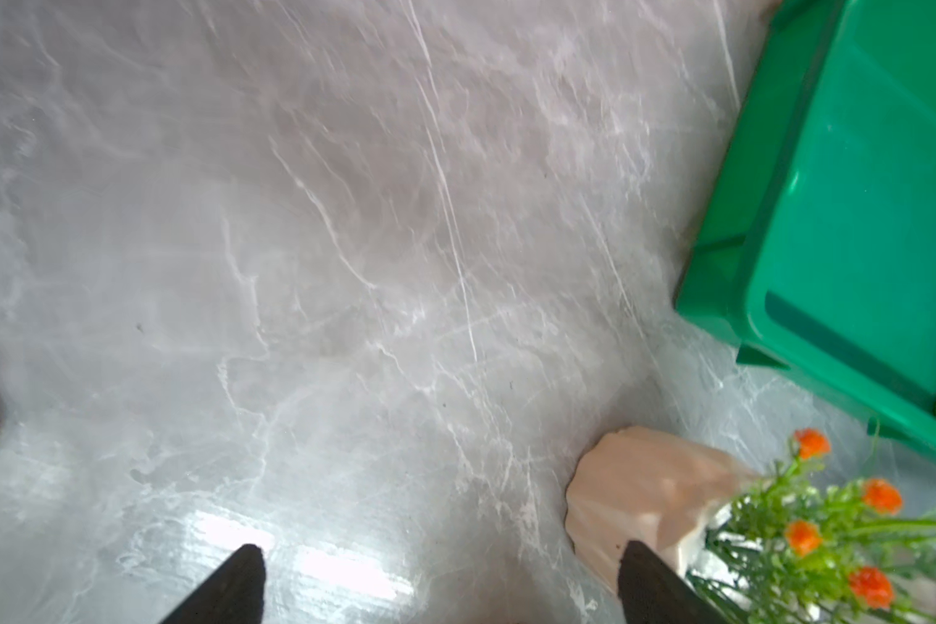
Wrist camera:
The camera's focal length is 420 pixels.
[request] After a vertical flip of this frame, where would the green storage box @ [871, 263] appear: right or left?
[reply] right
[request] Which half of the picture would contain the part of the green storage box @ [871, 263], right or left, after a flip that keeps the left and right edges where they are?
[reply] right
